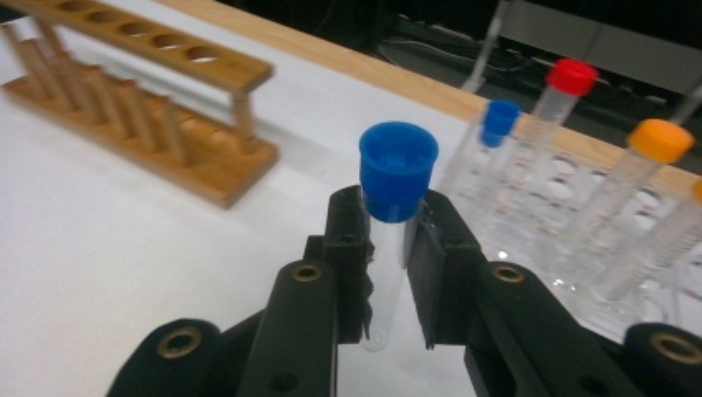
**Which lies at a shorter distance from the camera: the surface at (494, 95) or the surface at (414, 209)?**
the surface at (414, 209)

**camera to the surface at (186, 93) distance pls**
0.358 meters

**Need depth of the surface at (509, 200) from the camera.**
0.200 meters

**So which is further, the surface at (654, 126) or the surface at (138, 52)?**
the surface at (138, 52)

